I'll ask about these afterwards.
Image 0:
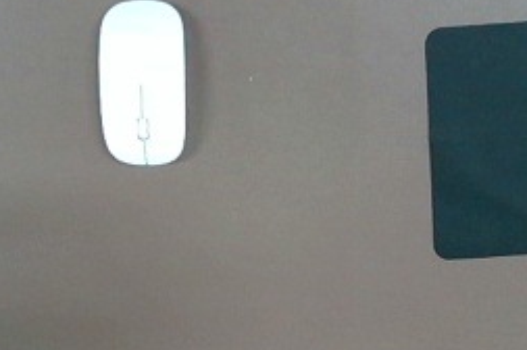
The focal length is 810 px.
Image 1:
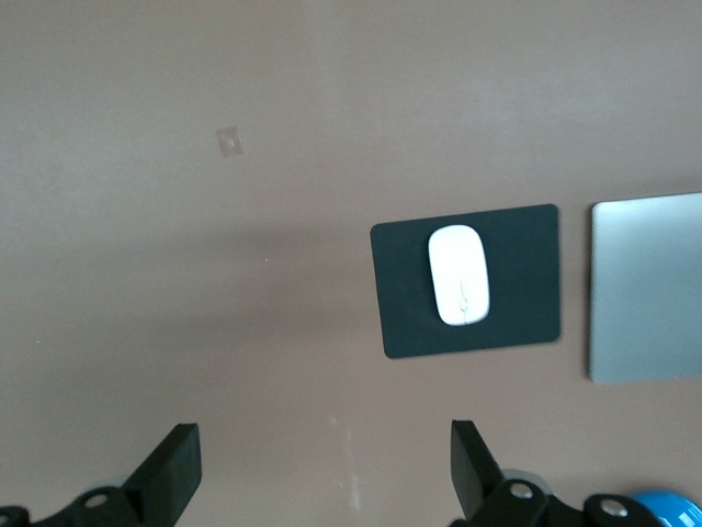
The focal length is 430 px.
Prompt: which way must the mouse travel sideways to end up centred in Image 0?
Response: Right.

